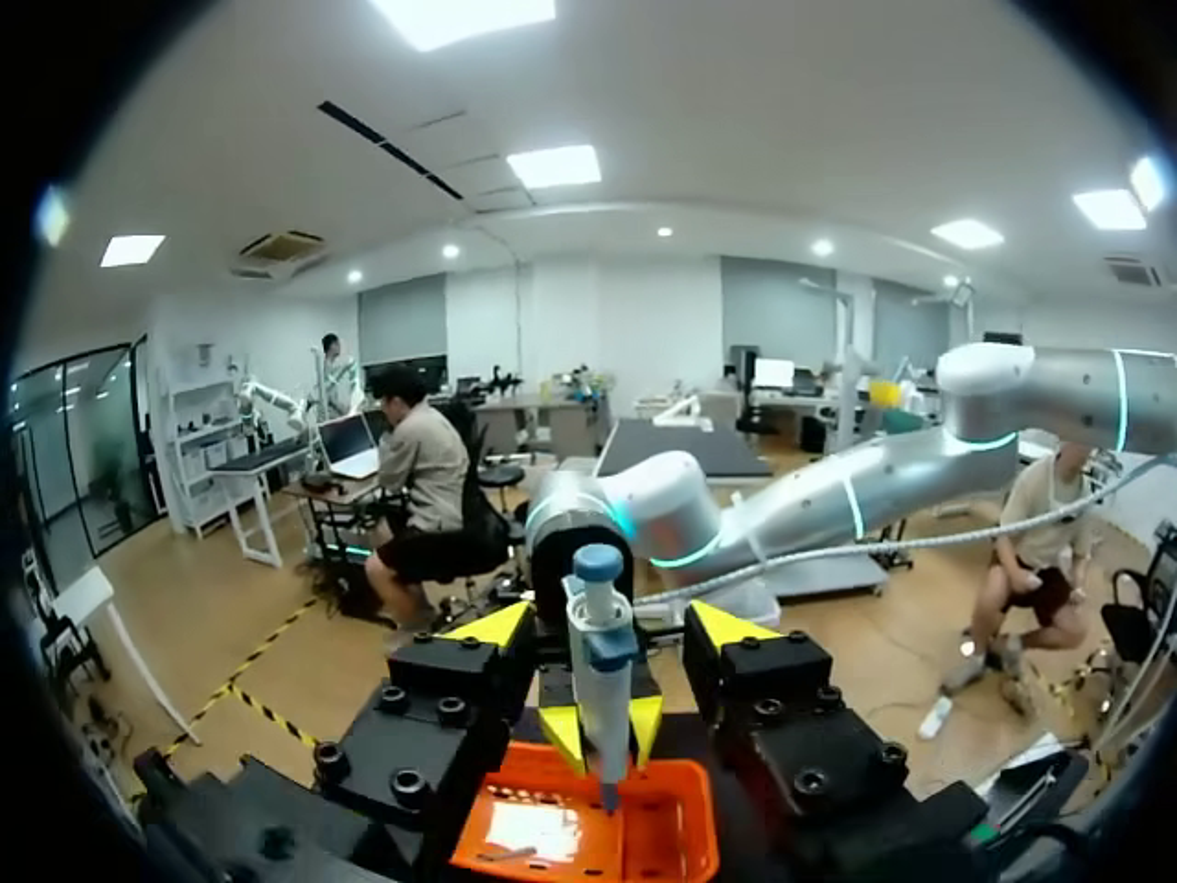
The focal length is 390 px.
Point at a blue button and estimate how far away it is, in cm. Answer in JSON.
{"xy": [598, 561], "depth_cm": 13.5}
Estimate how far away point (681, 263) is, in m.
4.425
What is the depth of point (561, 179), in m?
2.317
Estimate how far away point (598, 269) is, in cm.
448.3
